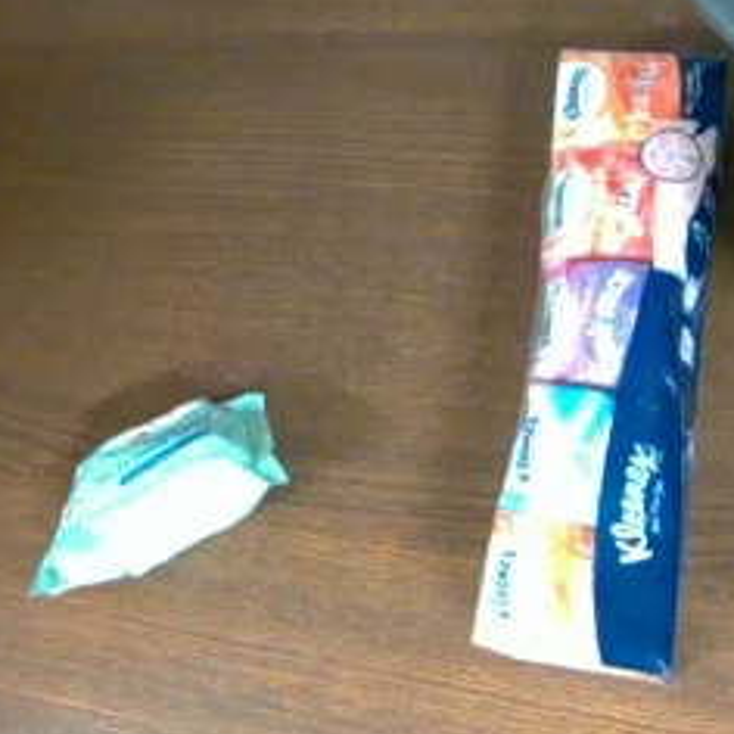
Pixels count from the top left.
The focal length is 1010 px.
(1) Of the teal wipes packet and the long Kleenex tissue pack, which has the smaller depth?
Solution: the long Kleenex tissue pack
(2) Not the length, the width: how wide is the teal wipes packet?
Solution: 6.2cm
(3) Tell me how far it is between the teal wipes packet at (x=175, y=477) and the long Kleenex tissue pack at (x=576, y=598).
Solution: 18.2cm
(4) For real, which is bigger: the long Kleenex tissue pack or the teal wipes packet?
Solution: the long Kleenex tissue pack
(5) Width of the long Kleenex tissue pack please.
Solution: 6.8cm
